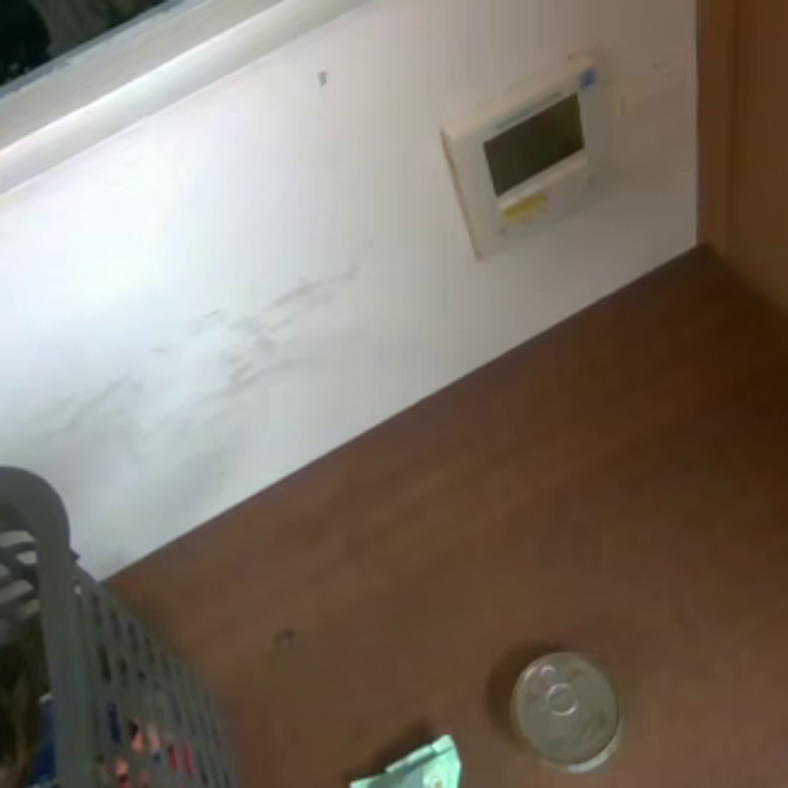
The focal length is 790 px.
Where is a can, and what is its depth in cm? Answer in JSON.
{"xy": [566, 721], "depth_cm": 52.9}
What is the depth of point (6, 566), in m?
0.488
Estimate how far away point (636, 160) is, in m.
0.651
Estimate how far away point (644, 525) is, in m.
0.628
